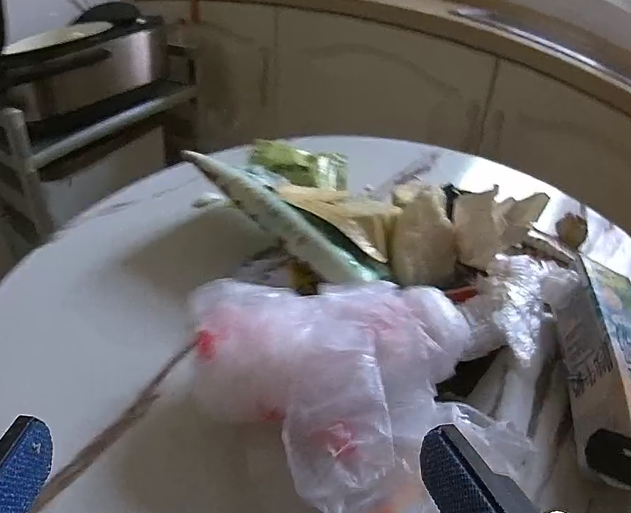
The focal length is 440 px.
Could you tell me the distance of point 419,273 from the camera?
250mm

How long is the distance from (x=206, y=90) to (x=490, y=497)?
1.05m

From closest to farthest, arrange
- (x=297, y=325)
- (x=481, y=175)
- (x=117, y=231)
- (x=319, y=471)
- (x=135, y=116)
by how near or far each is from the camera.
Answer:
(x=319, y=471), (x=297, y=325), (x=117, y=231), (x=481, y=175), (x=135, y=116)

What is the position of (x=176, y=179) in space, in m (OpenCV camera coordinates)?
(-0.111, -0.064, 0.353)

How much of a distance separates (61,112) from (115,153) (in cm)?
15.8

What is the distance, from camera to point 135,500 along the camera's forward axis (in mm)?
159

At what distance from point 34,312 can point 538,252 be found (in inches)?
13.87

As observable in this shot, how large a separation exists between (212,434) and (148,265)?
12.7cm

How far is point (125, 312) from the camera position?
0.24 m

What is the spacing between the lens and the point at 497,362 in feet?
0.79

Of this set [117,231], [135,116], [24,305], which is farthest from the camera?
[135,116]

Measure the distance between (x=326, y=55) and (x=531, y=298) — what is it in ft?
2.32

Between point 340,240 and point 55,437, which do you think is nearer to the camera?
point 55,437

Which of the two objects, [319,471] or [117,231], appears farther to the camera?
[117,231]

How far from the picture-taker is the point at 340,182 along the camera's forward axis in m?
0.35

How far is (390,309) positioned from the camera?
0.18 metres

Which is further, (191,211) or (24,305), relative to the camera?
(191,211)

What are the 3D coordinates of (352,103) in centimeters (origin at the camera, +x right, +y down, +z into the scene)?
(7.8, -29.0, 83.1)

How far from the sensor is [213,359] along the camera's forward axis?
0.541 ft

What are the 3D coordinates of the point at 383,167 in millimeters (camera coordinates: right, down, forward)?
(62, -79, 396)

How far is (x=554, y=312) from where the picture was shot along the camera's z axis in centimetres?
26.0

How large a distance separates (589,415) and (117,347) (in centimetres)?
25.0

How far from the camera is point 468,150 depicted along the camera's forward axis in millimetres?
753
